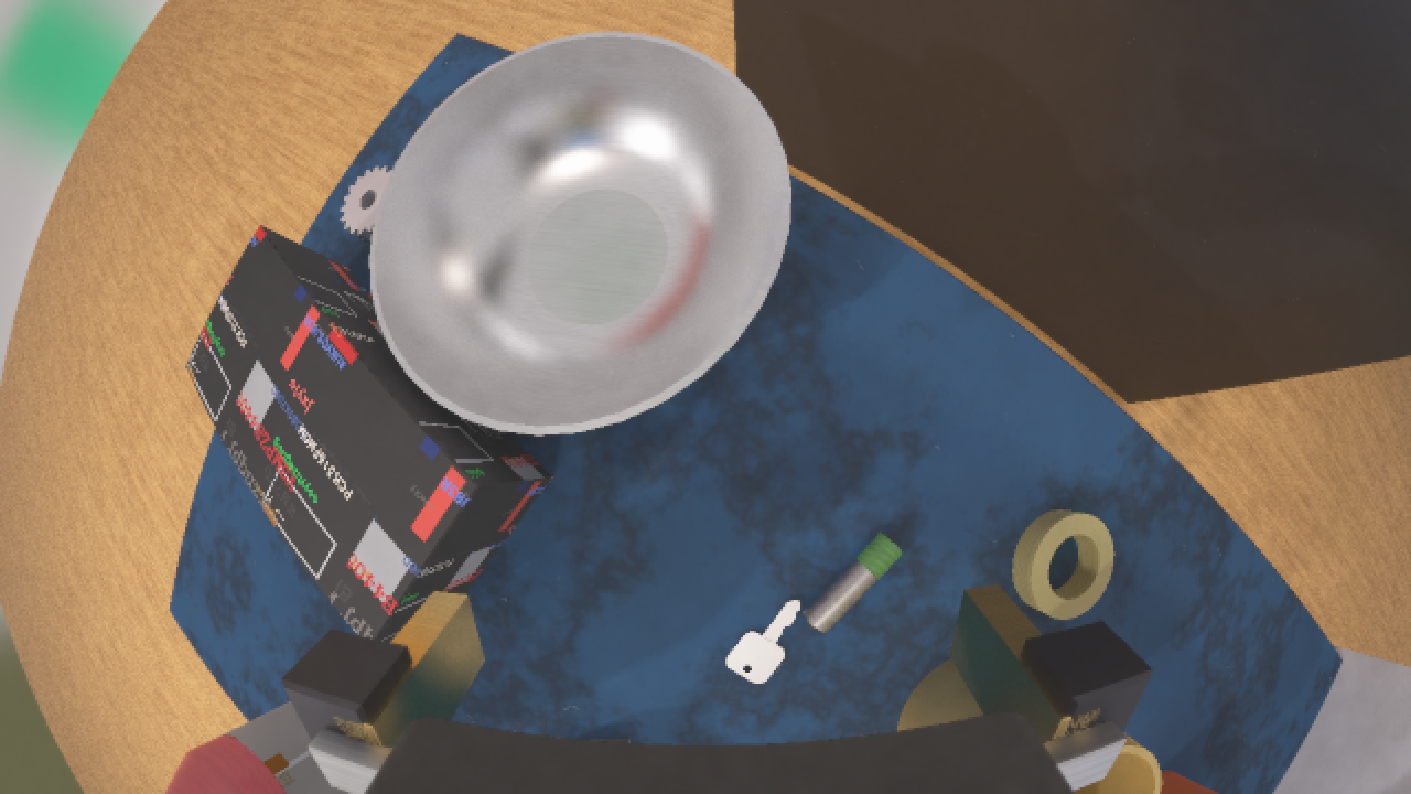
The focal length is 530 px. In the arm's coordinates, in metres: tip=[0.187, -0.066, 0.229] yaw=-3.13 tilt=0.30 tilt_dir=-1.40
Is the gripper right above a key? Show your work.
Key: at (761, 647)
Going straight down, the gripper lands at: (730, 539)
Gap right in the image ≈ 0.014 m
Gap up in the image ≈ -0.051 m
Image right, in the arm's axes = (cos(yaw), sin(yaw)) = (cos(-3.13), sin(-3.13)) = (-1.000, -0.012)
Image up, in the arm's axes = (-sin(yaw), cos(yaw)) = (0.012, -1.000)
Move = gap right * image right + gap up * image up = 0.014 * (-1.000, -0.012) + (-0.051) * (0.012, -1.000) = (-0.015, 0.051) m
Goal = tip + move = (0.187, -0.066) + (-0.015, 0.051) = (0.172, -0.015) m
Distance to move = sqrt((-0.015)^2 + 0.051^2) = 0.053 m
Lined up (within 0.02 m)? 0.053 >= 0.02, so no
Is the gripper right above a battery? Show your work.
Battery: at (852, 583)
Going straight down, the gripper lands at: (730, 539)
Gap right in the image ≈ 0.053 m
Gap up in the image ≈ -0.019 m
Image right, in the arm's axes = (cos(yaw), sin(yaw)) = (cos(-3.13), sin(-3.13)) = (-1.000, -0.012)
Image up, in the arm's axes = (-sin(yaw), cos(yaw)) = (0.012, -1.000)
Move = gap right * image right + gap up * image up = 0.053 * (-1.000, -0.012) + (-0.019) * (0.012, -1.000) = (-0.053, 0.018) m
Goal = tip + move = (0.187, -0.066) + (-0.053, 0.018) = (0.134, -0.048) m
Distance to move = sqrt((-0.053)^2 + 0.018^2) = 0.056 m
Lined up (within 0.02 m)? 0.056 >= 0.02, so no
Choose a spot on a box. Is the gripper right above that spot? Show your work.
Box: at (351, 440)
Going straight down, the gripper lands at: (730, 539)
Gap right in the image ≈ -0.140 m
Gap up in the image ≈ 0.044 m
Image right, in the arm's axes = (cos(yaw), sin(yaw)) = (cos(-3.13), sin(-3.13)) = (-1.000, -0.012)
Image up, in the arm's axes = (-sin(yaw), cos(yaw)) = (0.012, -1.000)
Move = gap right * image right + gap up * image up = -0.140 * (-1.000, -0.012) + 0.044 * (0.012, -1.000) = (0.141, -0.042) m
Goal = tip + move = (0.187, -0.066) + (0.141, -0.042) = (0.328, -0.108) m
Distance to move = sqrt(0.141^2 + (-0.042)^2) = 0.147 m
Lined up (within 0.02 m)? 0.147 >= 0.02, so no
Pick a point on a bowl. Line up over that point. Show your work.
Bowl: at (578, 232)
Going straight down, the gripper lands at: (730, 539)
Gap right in the image ≈ -0.070 m
Gap up in the image ≈ 0.146 m
Image right, in the arm's axes = (cos(yaw), sin(yaw)) = (cos(-3.13), sin(-3.13)) = (-1.000, -0.012)
Image up, in the arm's axes = (-sin(yaw), cos(yaw)) = (0.012, -1.000)
Move = gap right * image right + gap up * image up = -0.070 * (-1.000, -0.012) + 0.146 * (0.012, -1.000) = (0.072, -0.145) m
Goal = tip + move = (0.187, -0.066) + (0.072, -0.145) = (0.259, -0.211) m
Distance to move = sqrt(0.072^2 + (-0.145)^2) = 0.162 m
Lined up already (within 0.02 m)? 0.162 >= 0.02, so no
